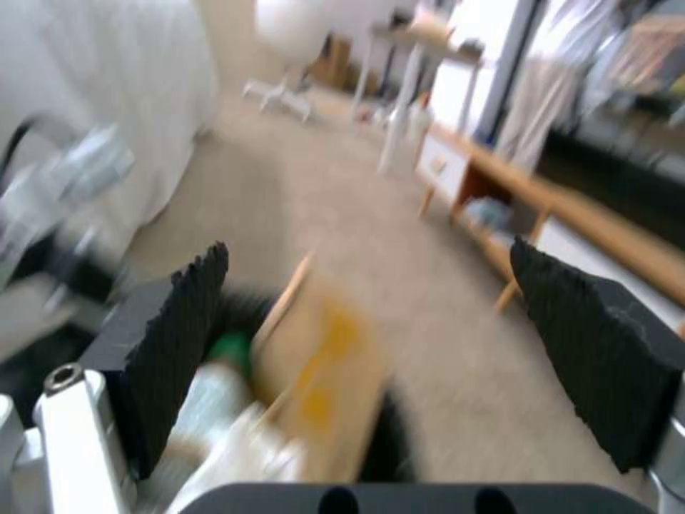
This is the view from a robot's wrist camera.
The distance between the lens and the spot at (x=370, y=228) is 1.6 m.
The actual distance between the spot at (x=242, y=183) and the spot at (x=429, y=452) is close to 1.2 m.
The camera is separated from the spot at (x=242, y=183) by 1.6 m.
